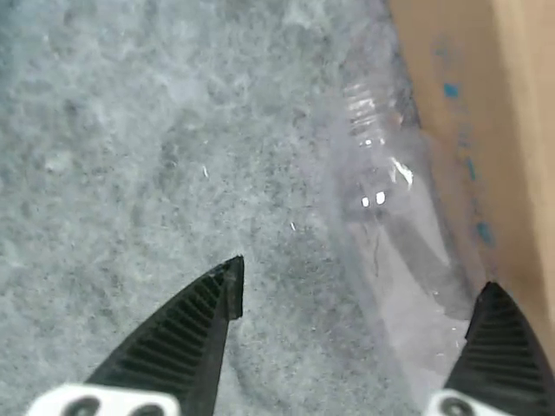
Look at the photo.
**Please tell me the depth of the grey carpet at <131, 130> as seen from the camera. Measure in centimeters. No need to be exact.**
13 centimeters

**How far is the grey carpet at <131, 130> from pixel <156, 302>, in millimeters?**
66 millimeters

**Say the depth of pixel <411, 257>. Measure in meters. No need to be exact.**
0.16 meters

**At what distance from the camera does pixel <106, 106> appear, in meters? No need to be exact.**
0.13 meters

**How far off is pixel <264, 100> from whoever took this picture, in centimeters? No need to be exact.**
13 centimeters

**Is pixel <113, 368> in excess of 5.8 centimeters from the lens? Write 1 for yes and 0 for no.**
1

